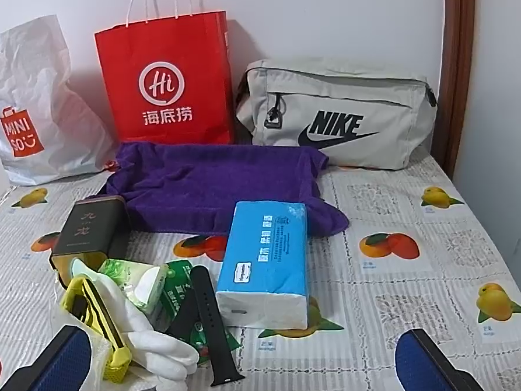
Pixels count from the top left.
**The purple towel at (176,189) is fixed in place; which horizontal direction should the blue tissue pack be shifted to reach it?**
left

**Considering only the image's vertical axis, to reach the blue tissue pack, which way does the purple towel at (176,189) need to move?**
down

**Depth from the camera, the purple towel at (176,189) as reference: is the blue tissue pack closer or farther?**
closer

